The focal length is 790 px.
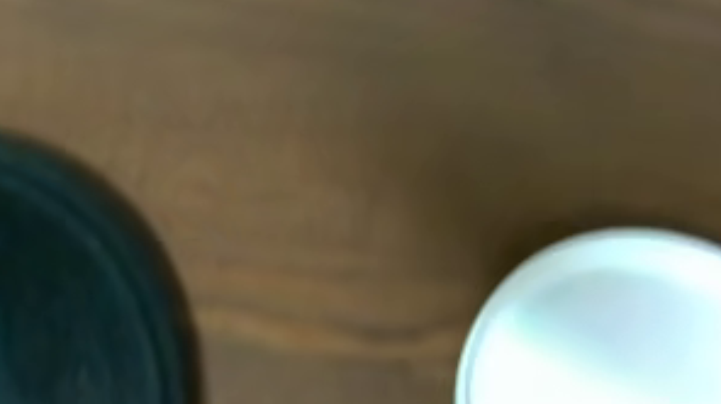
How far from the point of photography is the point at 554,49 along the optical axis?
20.60 inches

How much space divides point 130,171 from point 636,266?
0.943ft

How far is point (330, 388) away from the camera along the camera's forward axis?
423 millimetres

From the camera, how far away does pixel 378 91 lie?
1.642ft

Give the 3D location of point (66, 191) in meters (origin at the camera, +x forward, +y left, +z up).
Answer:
(0.444, 0.172, 0.007)

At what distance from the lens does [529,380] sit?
0.43 m

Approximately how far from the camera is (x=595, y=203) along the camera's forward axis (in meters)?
0.48

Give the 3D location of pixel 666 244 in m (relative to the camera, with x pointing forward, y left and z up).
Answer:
(0.446, -0.156, -0.022)

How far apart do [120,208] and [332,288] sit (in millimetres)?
133

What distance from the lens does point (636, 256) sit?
449mm

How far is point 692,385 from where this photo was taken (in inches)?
17.07

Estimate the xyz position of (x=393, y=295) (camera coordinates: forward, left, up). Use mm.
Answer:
(448, -16, -52)

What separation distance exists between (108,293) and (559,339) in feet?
0.80

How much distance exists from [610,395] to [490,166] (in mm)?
141

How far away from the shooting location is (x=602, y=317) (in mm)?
443

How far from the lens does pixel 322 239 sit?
1.498ft

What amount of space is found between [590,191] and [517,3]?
0.14 meters

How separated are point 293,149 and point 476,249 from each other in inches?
4.74
